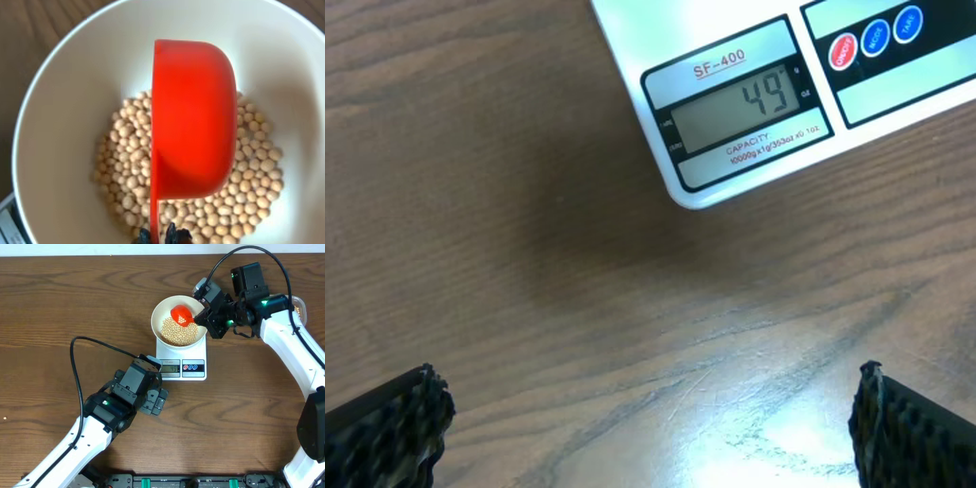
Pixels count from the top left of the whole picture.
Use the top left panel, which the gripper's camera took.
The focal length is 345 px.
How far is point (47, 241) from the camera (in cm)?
16.6
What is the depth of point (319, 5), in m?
0.273
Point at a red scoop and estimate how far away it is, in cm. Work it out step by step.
Location: (191, 111)
Opposite edges: (150, 143), (236, 145)
Apparent size = sqrt((236 - 150)^2 + (145 - 143)^2) = 86 px
True size: about 2.8 cm
Depth = focal length * true size / apparent size = 345 * 2.8 / 86 = 11.2 cm
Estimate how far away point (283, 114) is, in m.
0.202
